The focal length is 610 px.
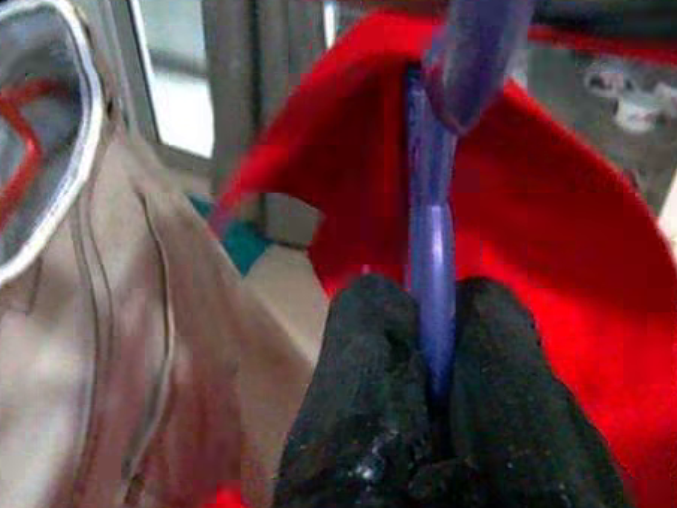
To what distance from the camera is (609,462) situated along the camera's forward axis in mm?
60

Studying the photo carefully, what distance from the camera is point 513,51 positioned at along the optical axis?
6.4 centimetres

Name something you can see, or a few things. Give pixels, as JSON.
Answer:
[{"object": "purple hanger", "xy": [432, 242]}]

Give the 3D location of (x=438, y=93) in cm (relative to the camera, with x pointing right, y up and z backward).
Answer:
(1.1, 1.8, -6.8)

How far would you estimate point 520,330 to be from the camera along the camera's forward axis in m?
0.077

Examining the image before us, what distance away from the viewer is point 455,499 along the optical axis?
0.059m

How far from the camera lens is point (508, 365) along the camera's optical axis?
0.228ft

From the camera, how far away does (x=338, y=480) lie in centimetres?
5.7

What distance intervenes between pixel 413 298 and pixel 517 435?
0.027 metres

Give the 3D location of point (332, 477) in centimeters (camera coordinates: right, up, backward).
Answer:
(0.0, -2.1, -5.7)

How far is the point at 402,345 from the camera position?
74 millimetres

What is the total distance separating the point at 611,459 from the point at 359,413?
1.07 inches

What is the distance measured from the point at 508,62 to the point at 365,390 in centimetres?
3.9

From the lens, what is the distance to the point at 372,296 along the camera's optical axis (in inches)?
3.19
